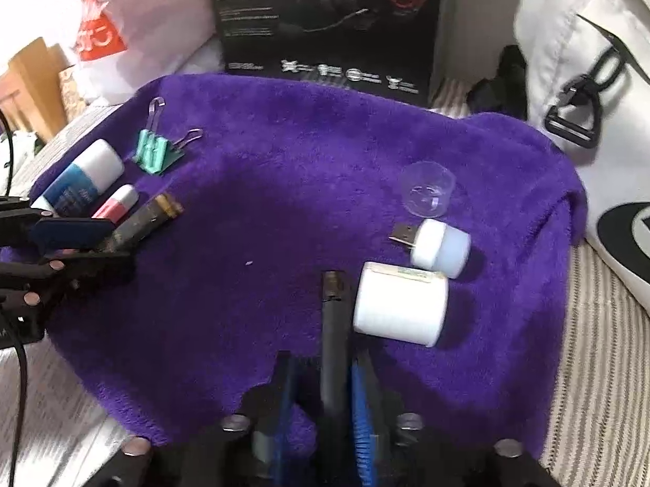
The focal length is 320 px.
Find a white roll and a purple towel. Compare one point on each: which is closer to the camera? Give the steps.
White roll: at (401, 303), depth ≈ 11.1 cm
Purple towel: at (287, 187), depth ≈ 18.0 cm
Compare the depths: 11.1 < 18.0
Answer: white roll
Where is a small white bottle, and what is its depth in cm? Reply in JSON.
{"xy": [71, 196], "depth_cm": 16.6}
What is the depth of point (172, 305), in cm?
14.5
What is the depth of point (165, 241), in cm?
16.6
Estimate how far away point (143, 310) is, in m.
0.14
